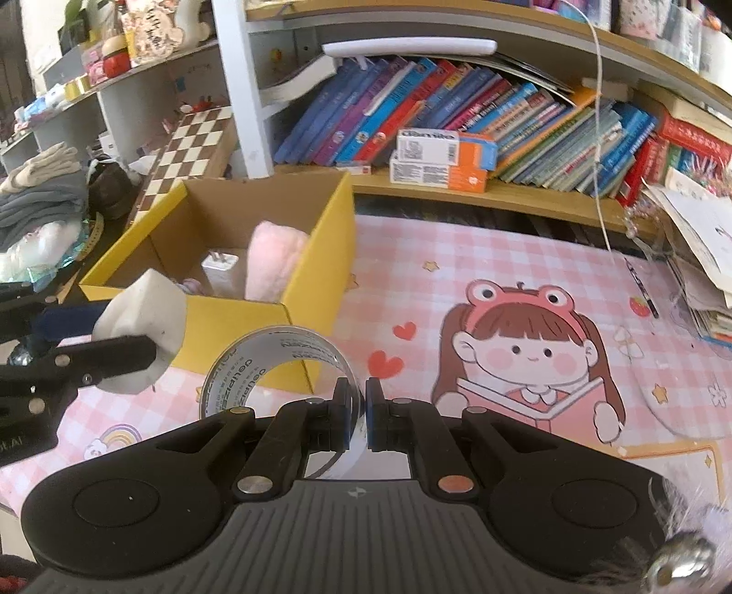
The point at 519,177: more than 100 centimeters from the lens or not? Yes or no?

no

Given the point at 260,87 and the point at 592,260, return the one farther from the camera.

Probably the point at 260,87.

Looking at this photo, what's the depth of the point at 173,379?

It's 32.0 centimeters away.

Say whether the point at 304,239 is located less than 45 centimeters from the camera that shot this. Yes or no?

yes

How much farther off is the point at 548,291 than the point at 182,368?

Looks like 5.2 centimeters.

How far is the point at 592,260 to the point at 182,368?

It's about 56.0 centimeters.

